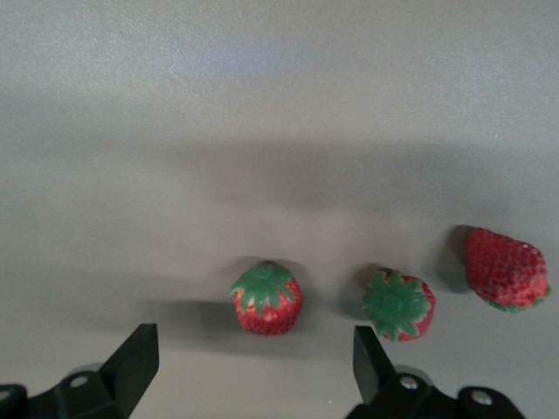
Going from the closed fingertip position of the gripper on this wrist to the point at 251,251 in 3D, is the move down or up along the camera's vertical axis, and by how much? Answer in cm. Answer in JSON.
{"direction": "up", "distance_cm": 4.0}

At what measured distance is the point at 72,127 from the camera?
14.1 centimetres

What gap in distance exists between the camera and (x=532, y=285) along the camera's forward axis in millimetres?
136

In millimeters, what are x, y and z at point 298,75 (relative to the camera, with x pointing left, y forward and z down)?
(-7, 137, -55)

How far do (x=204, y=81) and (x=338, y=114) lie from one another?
57mm

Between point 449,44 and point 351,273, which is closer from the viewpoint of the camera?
point 449,44

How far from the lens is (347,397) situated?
18.7 centimetres

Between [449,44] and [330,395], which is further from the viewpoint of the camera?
[330,395]

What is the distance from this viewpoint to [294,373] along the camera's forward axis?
181 millimetres

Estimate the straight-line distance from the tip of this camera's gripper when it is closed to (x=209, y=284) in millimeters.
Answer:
34

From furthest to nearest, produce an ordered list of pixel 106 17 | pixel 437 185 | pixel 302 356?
pixel 302 356 → pixel 437 185 → pixel 106 17

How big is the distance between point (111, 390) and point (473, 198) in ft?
0.539

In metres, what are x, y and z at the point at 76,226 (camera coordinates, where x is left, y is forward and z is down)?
(0.094, 0.154, 0.007)

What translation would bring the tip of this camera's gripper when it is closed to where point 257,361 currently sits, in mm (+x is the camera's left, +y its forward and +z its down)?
(2, 15, 20)

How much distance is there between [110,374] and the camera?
0.113 metres

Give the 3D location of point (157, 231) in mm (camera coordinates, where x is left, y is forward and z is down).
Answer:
(57, 155, 10)

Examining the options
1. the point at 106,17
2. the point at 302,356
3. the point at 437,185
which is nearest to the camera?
the point at 106,17

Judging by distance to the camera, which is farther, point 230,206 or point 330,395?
point 330,395

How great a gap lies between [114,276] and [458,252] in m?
0.166

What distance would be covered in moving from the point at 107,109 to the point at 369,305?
141 mm

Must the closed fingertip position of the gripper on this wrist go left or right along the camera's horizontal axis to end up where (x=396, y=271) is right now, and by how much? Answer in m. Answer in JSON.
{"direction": "right", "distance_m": 0.064}

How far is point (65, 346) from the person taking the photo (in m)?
0.173

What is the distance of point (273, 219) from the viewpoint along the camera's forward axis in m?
0.155

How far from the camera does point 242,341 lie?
174mm

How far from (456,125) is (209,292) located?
13.6 centimetres

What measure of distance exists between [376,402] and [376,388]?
0.023m

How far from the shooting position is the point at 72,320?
16.9cm
